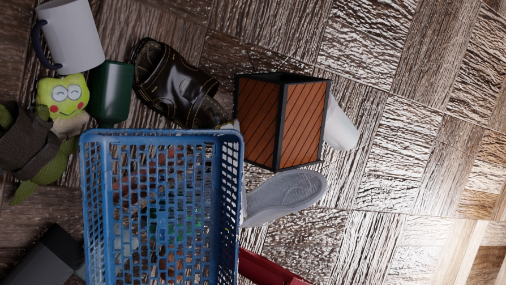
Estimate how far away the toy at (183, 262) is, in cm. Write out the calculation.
Edge pixels: (148, 261), (209, 261)
True span across the view ≈ 12.9 cm
Span in pixels = 209 − 148 = 61 px
Focal length ≈ 520 px
Distance = focal length × true span / span in pixels = 520 × 12.9 / 61 = 110.0 cm
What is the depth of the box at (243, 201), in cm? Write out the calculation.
Edge pixels: (223, 123), (246, 218)
True span across the view ≈ 19.5 cm
Span in pixels = √((246 − 223)² + (218 − 123)²) = 98 px
Distance = focal length × true span / span in pixels = 520 × 19.5 / 98 = 103.5 cm
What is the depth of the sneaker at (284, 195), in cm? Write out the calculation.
Edge pixels: (241, 211), (325, 177)
True span across the view ≈ 19.5 cm
Span in pixels = √((325 − 241)² + (211 − 177)²) = 91 px
Distance = focal length × true span / span in pixels = 520 × 19.5 / 91 = 111.4 cm
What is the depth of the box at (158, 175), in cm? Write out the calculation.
Edge pixels: (113, 203), (193, 160)
True span across the view ≈ 17.1 cm
Span in pixels = √((193 − 113)² + (203 − 160)²) = 91 px
Distance = focal length × true span / span in pixels = 520 × 17.1 / 91 = 97.7 cm
